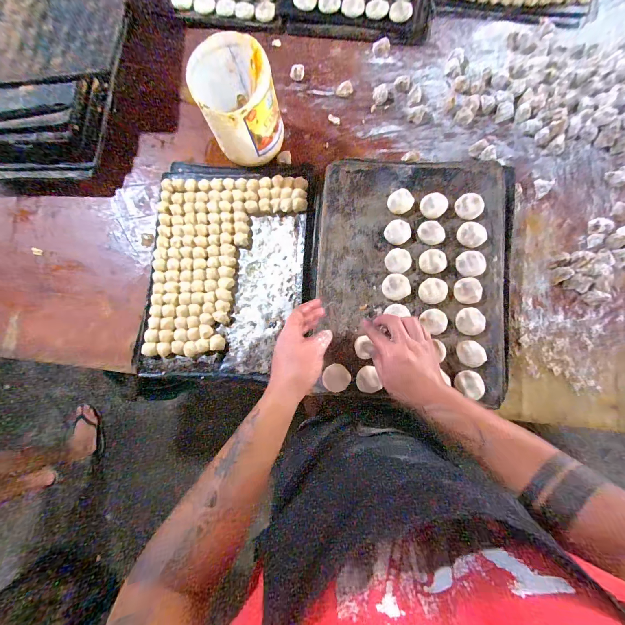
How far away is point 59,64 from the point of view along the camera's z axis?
1.903 ft

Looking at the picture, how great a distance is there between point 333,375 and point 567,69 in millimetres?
788

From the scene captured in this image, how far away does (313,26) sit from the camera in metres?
0.651

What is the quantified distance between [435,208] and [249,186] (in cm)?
37.8

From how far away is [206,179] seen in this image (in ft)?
1.987

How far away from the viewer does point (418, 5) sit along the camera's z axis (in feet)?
2.060

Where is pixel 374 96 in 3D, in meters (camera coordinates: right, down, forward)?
(0.136, -0.476, 0.621)

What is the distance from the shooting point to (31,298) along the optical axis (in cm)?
64.9

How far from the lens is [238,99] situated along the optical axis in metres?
0.578

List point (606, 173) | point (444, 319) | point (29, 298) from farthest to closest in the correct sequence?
point (29, 298) > point (606, 173) > point (444, 319)

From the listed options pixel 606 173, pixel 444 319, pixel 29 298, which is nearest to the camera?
pixel 444 319

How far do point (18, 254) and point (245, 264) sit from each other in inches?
20.59

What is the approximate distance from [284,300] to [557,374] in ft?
1.775

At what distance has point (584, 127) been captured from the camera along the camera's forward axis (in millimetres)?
564

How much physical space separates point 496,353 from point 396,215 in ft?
1.013

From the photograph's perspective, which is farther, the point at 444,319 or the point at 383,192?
the point at 383,192

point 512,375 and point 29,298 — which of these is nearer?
point 512,375

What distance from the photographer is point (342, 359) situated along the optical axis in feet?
1.694

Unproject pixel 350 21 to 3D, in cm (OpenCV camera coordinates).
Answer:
(8.6, -66.4, 64.3)

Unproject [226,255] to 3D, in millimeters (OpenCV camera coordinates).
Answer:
(-183, -121, 598)

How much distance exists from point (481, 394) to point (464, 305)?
154 mm

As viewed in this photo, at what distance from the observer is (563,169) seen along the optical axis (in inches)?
22.74

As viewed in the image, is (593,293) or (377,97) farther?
(377,97)
